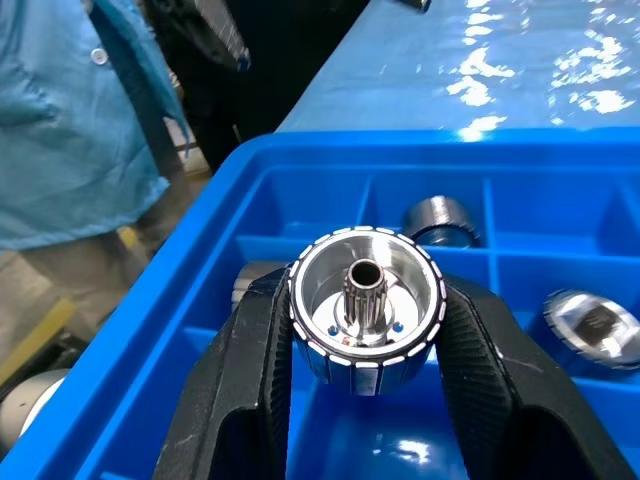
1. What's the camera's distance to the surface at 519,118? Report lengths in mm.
About 288 millimetres
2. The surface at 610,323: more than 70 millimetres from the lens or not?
Yep
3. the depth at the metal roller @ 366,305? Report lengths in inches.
About 3 inches
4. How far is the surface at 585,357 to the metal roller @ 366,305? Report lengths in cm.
About 9 centimetres
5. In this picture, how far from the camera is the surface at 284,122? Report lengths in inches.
About 13 inches
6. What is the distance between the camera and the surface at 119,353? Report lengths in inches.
About 5 inches
